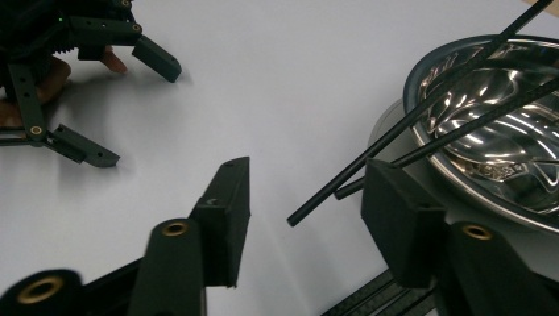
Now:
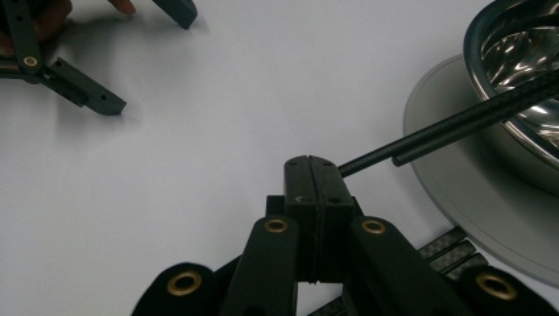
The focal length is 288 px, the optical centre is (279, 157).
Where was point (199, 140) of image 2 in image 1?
[186, 185]
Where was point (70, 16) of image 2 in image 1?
[69, 78]
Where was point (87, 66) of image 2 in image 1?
[85, 123]
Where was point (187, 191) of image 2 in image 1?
hidden
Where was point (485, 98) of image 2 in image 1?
[421, 143]
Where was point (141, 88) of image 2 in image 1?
[133, 140]
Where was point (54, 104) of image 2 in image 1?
[56, 161]
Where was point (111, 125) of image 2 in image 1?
[107, 176]
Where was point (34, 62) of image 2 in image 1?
[39, 130]
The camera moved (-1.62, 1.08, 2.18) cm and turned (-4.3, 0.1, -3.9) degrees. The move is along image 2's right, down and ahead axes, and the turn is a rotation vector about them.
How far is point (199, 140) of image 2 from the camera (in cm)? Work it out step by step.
In image 1: (186, 185)
Lens distortion: small
With the camera's turn undone = (186, 185) rotated by (4.3, -0.1, 3.9) degrees = (185, 157)
Shift in y = 157 - 140 = 17 px
Pixels from centre = 157 - 157 = 0 px
Depth = (focal length * move down - pixels from centre * move ahead) / shift = (288 * 1.08 - 0 * 2.18) / 17 = (311.04 - 0) / 17 = 311.04 / 17 = 18.3 cm
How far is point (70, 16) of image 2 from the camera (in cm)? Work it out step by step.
In image 1: (69, 78)
Lens distortion: small
With the camera's turn undone = (69, 78) rotated by (4.3, -0.1, 3.9) degrees = (70, 39)
Shift in y = 39 - 16 = 23 px
Pixels from centre = 39 - 157 = -118 px
Depth = (focal length * move down - pixels from centre * move ahead) / shift = (288 * 1.08 - (-118) * 2.18) / 23 = (311.04 - (-257.24)) / 23 = 568.28 / 23 = 24.7 cm
